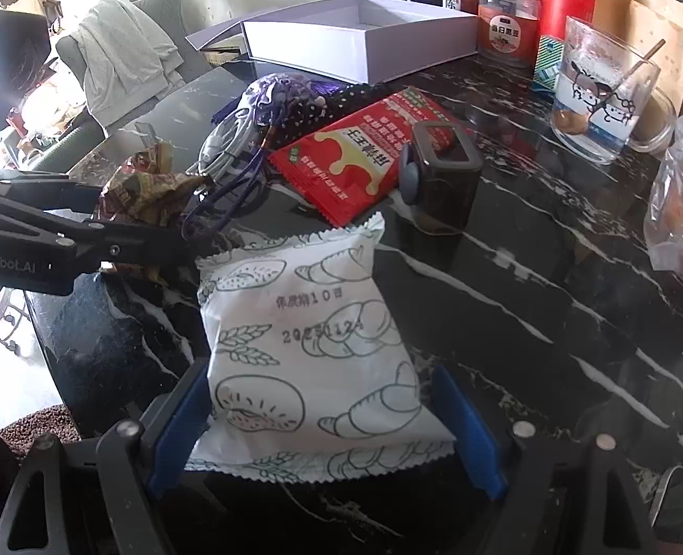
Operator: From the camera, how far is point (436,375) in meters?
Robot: Maybe 0.107 m.
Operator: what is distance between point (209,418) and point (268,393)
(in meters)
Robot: The distance is about 0.025 m.
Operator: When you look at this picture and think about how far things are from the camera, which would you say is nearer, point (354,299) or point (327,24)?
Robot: Point (354,299) is closest.
